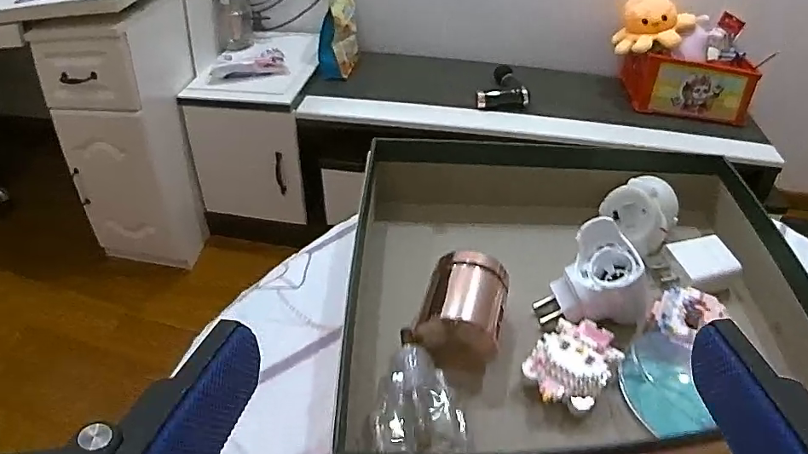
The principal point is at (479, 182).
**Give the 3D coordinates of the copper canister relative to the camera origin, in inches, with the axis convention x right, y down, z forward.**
(-0.3, 3.0, 10.1)

